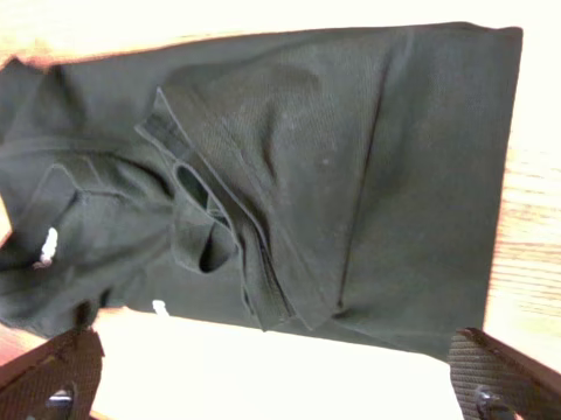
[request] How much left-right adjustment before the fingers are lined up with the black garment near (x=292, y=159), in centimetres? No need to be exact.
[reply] For the black garment near (x=292, y=159): 1 cm right.
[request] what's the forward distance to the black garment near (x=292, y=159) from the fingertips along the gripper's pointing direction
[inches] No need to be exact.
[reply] Around 6 in to go.
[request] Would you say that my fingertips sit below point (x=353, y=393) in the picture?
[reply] No.
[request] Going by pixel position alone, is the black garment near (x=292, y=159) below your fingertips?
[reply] No.
